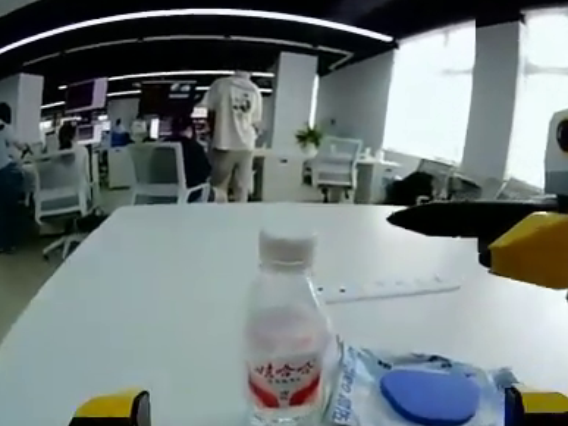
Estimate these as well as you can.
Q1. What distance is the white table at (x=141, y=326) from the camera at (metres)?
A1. 0.346 metres.

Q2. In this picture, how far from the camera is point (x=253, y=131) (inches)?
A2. 103.3 inches.

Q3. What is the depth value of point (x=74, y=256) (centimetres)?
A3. 53.5 centimetres.

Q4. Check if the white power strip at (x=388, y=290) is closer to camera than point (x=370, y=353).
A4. Nope.

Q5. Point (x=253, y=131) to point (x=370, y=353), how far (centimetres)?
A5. 250.6 centimetres.

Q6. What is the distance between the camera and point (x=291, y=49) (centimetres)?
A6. 513.3 centimetres.

